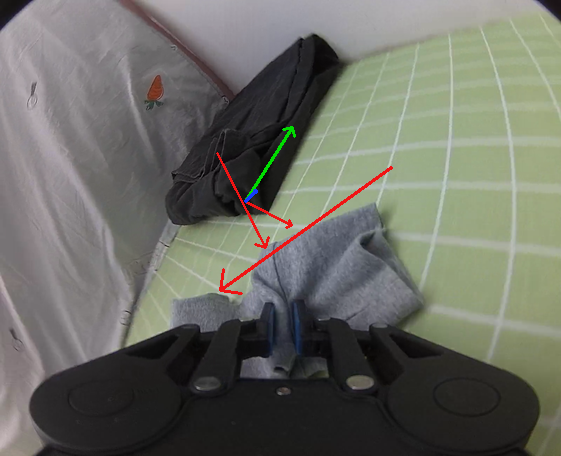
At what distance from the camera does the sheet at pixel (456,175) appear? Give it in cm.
About 11.8 cm
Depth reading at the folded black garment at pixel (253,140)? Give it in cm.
About 27.0 cm
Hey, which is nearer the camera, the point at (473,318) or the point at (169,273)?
The point at (473,318)
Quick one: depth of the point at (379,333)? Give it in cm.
About 8.1 cm
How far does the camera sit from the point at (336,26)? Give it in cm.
About 26.3 cm
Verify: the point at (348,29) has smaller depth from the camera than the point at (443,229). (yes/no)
No
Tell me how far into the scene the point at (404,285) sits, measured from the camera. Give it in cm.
About 10.5 cm
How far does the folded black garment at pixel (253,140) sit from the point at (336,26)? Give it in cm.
About 21.3 cm
